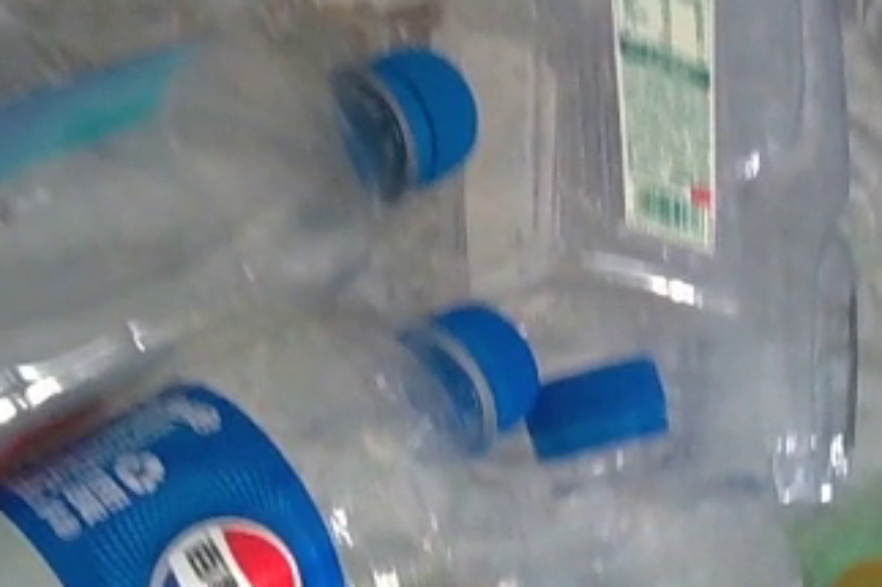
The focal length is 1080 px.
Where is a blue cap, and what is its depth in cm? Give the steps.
Location: (604, 405)
Edge pixels: (588, 373), (604, 445)
Apparent span = sqrt((604 - 588)^2 + (445 - 373)^2) = 74 px
Real span: about 1.6 cm
Depth = focal length * real span / apparent span = 1080 * 1.6 / 74 = 23.4 cm
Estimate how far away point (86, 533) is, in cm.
15.8
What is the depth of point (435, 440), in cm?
20.3
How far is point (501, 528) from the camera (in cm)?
26.0
